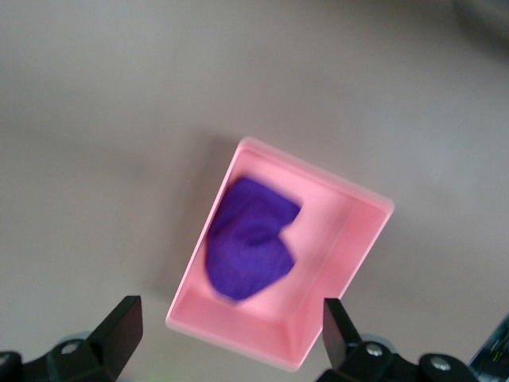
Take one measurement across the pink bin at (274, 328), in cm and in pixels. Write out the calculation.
Real span ~ 34.3 cm
Edges: (237, 351), (319, 169)
Apparent span = sqrt((319 - 237)**2 + (351 - 169)**2) = 200 px
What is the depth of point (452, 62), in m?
0.487
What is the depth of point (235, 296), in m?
0.581
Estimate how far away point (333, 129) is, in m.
0.513
